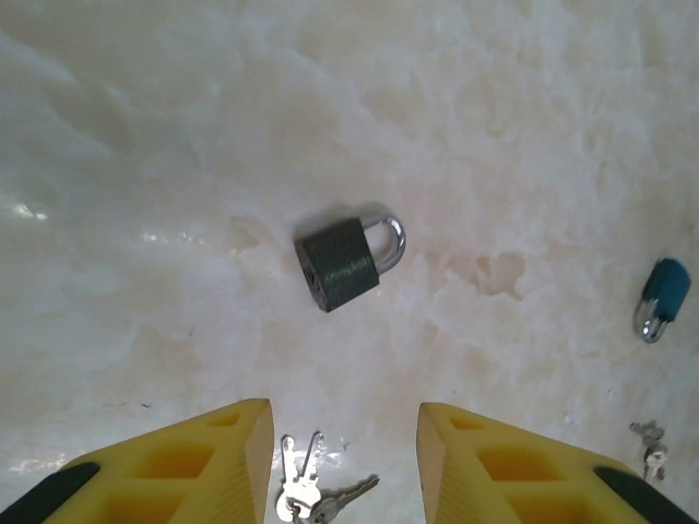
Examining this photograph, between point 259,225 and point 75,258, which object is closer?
point 75,258

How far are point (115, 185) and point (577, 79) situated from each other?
258mm

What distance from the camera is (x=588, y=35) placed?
25.5cm

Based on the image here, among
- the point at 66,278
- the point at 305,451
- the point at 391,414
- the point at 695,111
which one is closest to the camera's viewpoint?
the point at 66,278

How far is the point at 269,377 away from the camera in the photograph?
181 millimetres

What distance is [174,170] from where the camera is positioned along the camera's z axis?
0.154 meters

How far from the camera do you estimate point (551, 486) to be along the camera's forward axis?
0.195 feet

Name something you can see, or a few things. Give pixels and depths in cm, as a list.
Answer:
- pale marbled bench [524, 131]: 23.8 cm
- steel shackle [341, 262]: 17.7 cm

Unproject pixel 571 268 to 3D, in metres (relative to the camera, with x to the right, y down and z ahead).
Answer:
(0.147, 0.002, 0.273)

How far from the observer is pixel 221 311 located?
0.550 ft

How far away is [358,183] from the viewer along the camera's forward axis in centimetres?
19.1

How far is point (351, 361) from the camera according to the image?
20.0 centimetres

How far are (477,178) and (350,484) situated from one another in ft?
0.549

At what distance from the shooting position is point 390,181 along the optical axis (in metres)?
0.199

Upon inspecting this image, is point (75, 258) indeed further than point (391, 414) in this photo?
No

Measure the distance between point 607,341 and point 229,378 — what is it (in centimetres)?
27.0

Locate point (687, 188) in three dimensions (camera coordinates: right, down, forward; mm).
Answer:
(272, -61, 334)

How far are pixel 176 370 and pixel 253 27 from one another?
13.3cm
